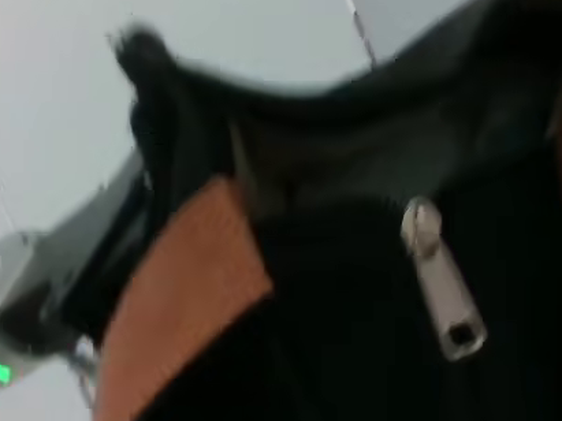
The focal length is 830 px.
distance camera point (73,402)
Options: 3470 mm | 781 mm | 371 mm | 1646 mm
781 mm
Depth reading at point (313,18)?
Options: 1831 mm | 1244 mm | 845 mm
845 mm
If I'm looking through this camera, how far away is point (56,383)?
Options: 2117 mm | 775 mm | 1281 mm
775 mm
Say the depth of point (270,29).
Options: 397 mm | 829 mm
829 mm
